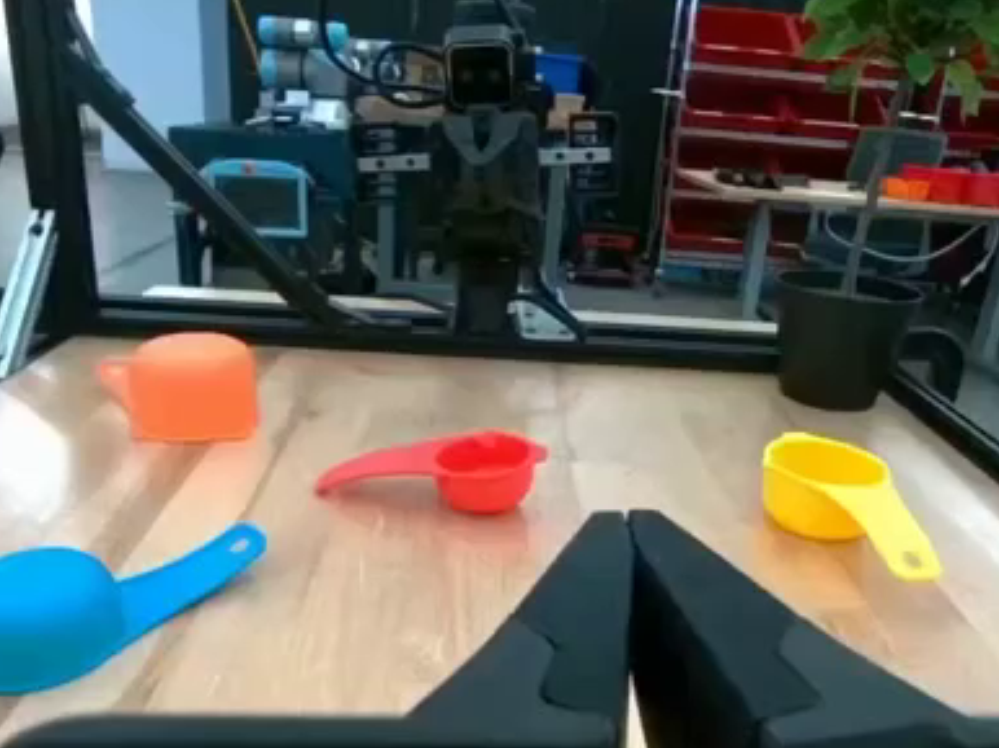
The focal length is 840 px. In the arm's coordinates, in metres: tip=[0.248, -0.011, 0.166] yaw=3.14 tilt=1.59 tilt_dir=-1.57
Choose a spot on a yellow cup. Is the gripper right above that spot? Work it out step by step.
Yellow cup: at (832, 498)
Going straight down, the gripper lands: below the picture
Gap right in the picture ≈ 0.154 m
Gap up in the picture ≈ 0.304 m
Picture right, in the arm's axes = (cos(yaw), sin(yaw)) = (cos(3.14), sin(3.14)) = (-1.000, 0.002)
Picture up, in the arm's axes = (-sin(yaw), cos(yaw)) = (-0.002, -1.000)
Move = gap right * picture right + gap up * picture up = 0.154 * (-1.000, 0.002) + 0.304 * (-0.002, -1.000) = (-0.155, -0.304) m
Goal = tip + move = (0.248, -0.011) + (-0.155, -0.304) = (0.093, -0.315) m
Distance to move = sqrt((-0.155)^2 + (-0.304)^2) = 0.341 m
Lined up (within 0.02 m)? 0.341 >= 0.02, so no
